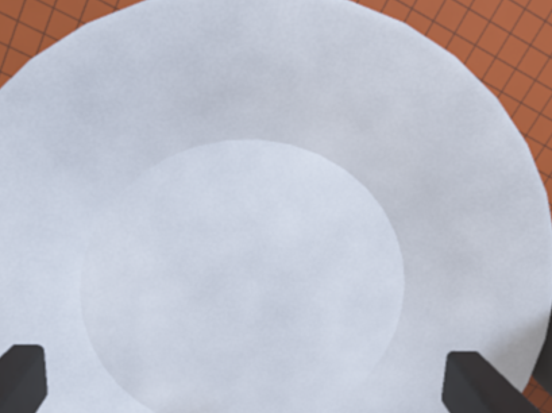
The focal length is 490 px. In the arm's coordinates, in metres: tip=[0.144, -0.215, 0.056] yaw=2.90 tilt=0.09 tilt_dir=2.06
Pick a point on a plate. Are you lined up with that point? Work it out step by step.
Plate: at (239, 246)
Spot straight below the gripper: (233, 261)
Offset right in the picture ≈ 0.002 m
Offset up in the picture ≈ 0.006 m
Picture right, in the arm's axes = (cos(yaw), sin(yaw)) = (cos(2.90), sin(2.90)) = (-0.971, 0.239)
Picture up, in the arm's axes = (-sin(yaw), cos(yaw)) = (-0.239, -0.971)
Move = offset right × picture right + offset up × picture up = 0.002 × (-0.971, 0.239) + 0.006 × (-0.239, -0.971) = (-0.003, -0.005) m
New position = tip + move = (0.144, -0.215) + (-0.003, -0.005) = (0.141, -0.220) m
Distance to move = √((-0.003)² + (-0.005)²) = 0.006 m
Lined up (within 0.02 m)? 0.006 < 0.02, so yes
